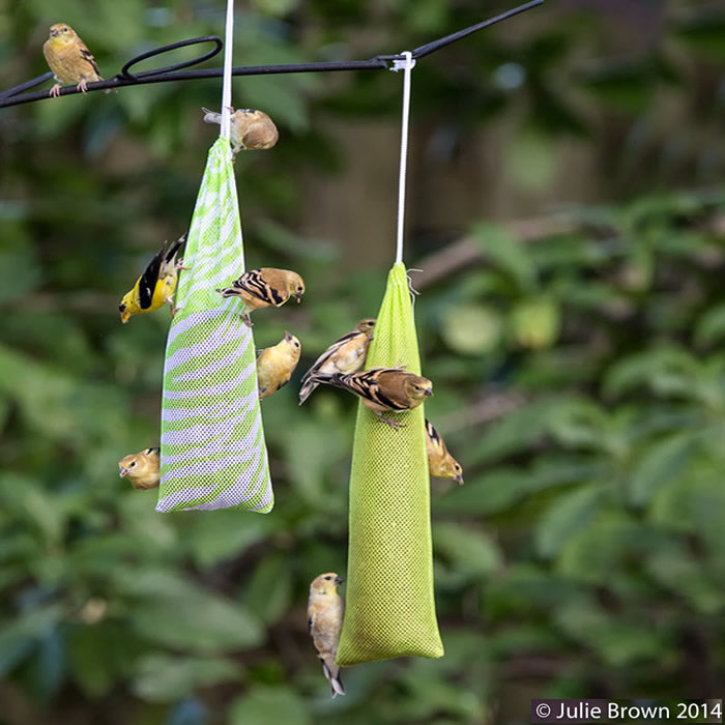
> Between the black wire loop at pixel 176,65 and the striped green mesh feeder sock at pixel 212,367, what's the distance in meters?
Approx. 0.30 m.
> Quick one: depth of the lime green mesh feeder sock at pixel 389,512 in meters?
Approx. 1.52 m.
> Say the depth of the striped green mesh feeder sock at pixel 212,367. Measure in meters.
Approx. 1.48 m.
